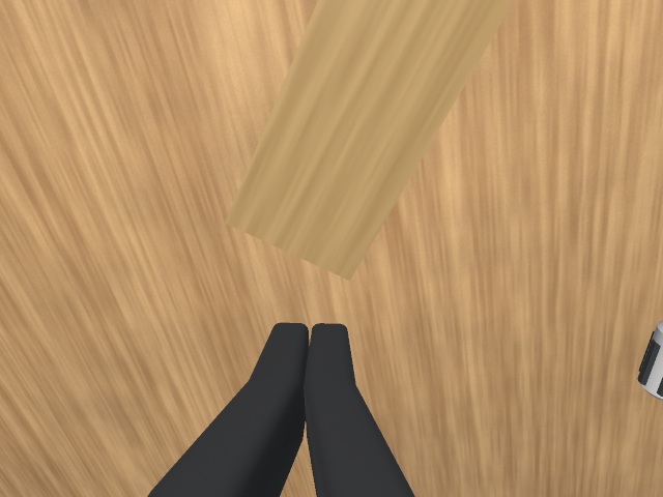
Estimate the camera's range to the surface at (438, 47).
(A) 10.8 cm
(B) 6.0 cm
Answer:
(A) 10.8 cm
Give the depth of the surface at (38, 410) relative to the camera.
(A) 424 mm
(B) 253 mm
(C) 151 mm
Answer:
(B) 253 mm
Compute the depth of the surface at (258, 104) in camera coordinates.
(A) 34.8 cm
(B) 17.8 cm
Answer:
(B) 17.8 cm
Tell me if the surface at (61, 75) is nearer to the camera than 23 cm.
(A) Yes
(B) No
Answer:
(A) Yes
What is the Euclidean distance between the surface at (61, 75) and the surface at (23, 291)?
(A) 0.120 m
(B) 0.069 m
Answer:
(A) 0.120 m
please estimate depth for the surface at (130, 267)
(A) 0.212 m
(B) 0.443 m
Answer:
(A) 0.212 m
